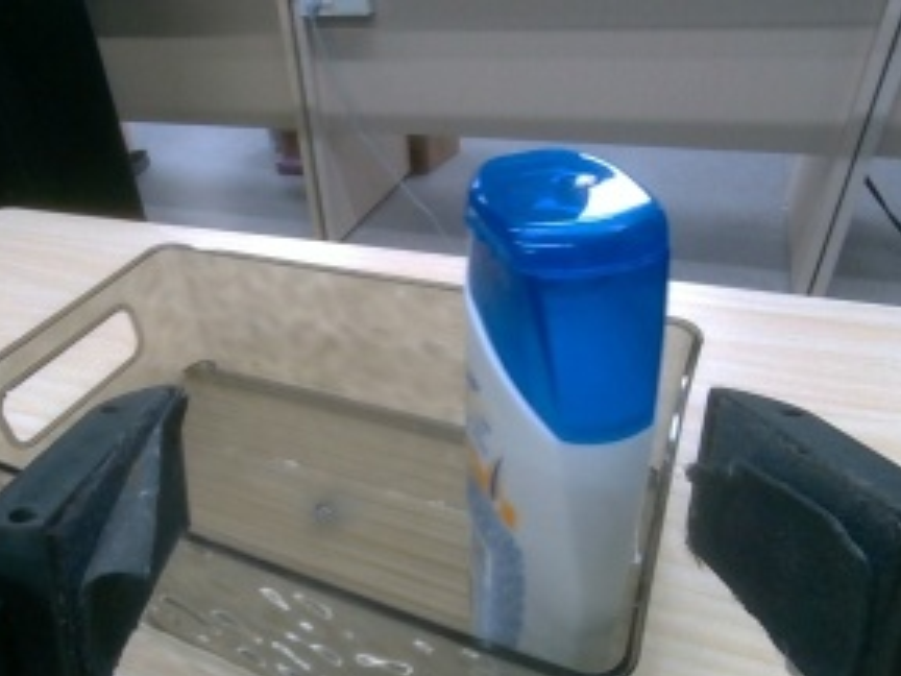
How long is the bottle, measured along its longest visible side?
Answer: 11.5 cm
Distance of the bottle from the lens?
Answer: 12.3 cm
